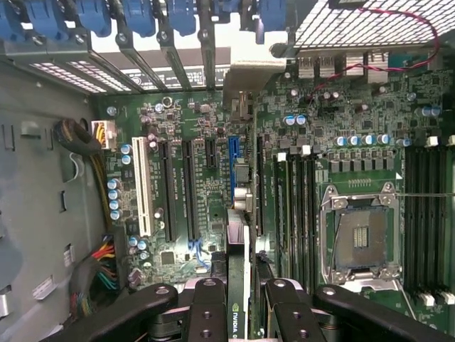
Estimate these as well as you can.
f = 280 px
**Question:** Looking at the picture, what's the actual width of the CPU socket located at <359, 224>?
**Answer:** 3.0in

